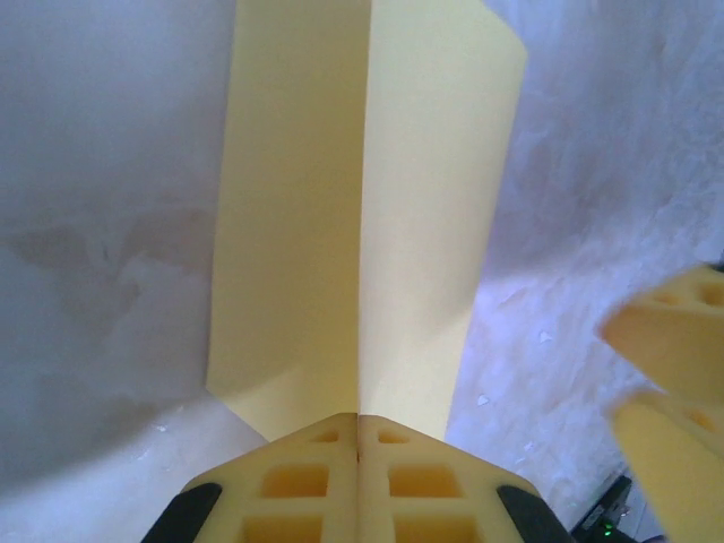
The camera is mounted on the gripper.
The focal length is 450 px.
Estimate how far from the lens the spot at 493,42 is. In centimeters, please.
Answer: The spot at 493,42 appears at a camera distance of 13.2 cm.
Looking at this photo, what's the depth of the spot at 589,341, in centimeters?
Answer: The camera sees the spot at 589,341 at a depth of 27.1 cm.
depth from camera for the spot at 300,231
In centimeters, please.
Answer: Measured from the camera, the spot at 300,231 is 10.0 cm away.
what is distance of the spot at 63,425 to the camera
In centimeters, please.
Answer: From the lens, the spot at 63,425 is about 8.2 cm away.
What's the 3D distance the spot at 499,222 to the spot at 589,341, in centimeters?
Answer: distance from the spot at 499,222 to the spot at 589,341 is roughly 15.3 cm
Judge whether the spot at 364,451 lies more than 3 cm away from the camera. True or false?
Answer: true
